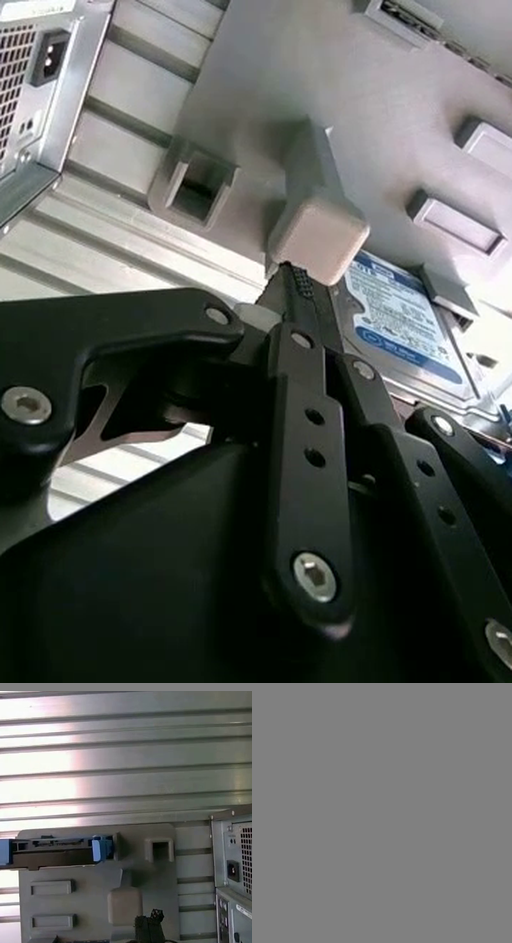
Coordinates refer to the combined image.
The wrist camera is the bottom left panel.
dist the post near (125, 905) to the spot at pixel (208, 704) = 308 mm
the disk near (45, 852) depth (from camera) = 205 mm
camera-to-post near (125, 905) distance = 209 mm
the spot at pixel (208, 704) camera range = 368 mm
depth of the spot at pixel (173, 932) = 342 mm
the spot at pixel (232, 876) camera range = 313 mm
